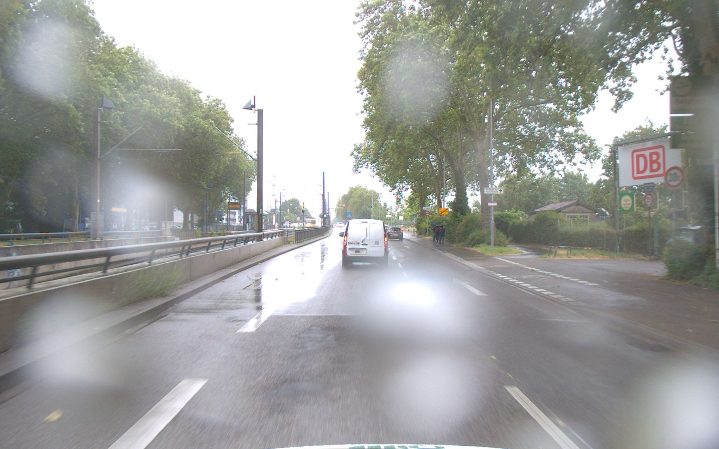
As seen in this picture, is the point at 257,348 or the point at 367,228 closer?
the point at 257,348

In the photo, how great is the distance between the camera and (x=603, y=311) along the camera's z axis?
441 inches

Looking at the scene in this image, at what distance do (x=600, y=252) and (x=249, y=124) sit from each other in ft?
59.7

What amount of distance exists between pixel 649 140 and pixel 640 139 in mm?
416

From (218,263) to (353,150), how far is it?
61897 millimetres

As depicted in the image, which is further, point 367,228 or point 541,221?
point 541,221

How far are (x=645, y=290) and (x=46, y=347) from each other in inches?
499

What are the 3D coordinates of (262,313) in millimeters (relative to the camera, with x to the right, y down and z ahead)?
(-1777, 1525, 10414)

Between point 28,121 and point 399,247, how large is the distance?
38793 millimetres

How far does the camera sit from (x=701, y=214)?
16.3m

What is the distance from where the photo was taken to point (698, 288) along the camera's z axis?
46.3 ft

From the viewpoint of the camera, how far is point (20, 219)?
72.5m

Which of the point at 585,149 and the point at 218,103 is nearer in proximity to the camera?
the point at 585,149

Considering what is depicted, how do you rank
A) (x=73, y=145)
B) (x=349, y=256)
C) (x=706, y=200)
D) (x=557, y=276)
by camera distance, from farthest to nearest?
1. (x=73, y=145)
2. (x=349, y=256)
3. (x=557, y=276)
4. (x=706, y=200)

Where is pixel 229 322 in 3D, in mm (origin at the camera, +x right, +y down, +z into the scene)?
(-2081, 1493, 9283)

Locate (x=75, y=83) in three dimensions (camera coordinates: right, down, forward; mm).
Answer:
(-20661, -9313, 43049)

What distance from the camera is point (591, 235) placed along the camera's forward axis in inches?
1395

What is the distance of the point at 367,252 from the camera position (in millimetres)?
21770

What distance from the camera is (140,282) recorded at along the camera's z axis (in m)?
10.5

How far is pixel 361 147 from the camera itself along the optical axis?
261 feet

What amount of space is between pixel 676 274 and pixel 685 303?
5123 millimetres

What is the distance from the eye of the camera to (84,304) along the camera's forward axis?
8.43 m

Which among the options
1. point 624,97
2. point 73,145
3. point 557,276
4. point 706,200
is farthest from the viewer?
point 73,145
